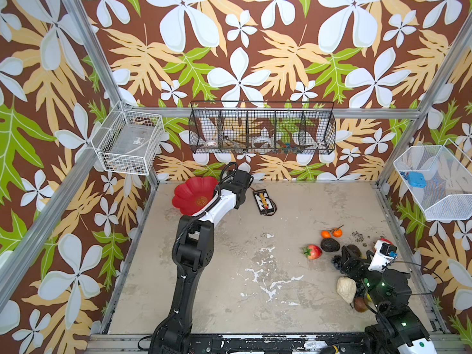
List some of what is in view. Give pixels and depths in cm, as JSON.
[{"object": "dark avocado", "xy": [329, 245], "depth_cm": 94.3}, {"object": "red apple with leaf", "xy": [312, 252], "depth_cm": 93.0}, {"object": "black wire basket", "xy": [281, 128], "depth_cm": 98.5}, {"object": "orange tangerines on twig", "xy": [337, 232], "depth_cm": 101.1}, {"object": "brown round fruit", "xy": [360, 305], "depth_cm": 80.4}, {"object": "dark purple mangosteen", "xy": [354, 249], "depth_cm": 93.4}]
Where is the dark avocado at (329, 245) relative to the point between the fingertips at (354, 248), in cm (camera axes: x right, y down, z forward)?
-3.4, 1.4, 16.1
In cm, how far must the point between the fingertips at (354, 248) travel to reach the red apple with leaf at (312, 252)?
18.7
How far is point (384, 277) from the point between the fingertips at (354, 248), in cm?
20.4
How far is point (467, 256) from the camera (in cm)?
75.1
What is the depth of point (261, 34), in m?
0.749
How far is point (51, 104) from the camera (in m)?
0.624
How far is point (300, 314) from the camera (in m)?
0.833
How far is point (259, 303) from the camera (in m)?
0.853
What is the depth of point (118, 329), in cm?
79.7
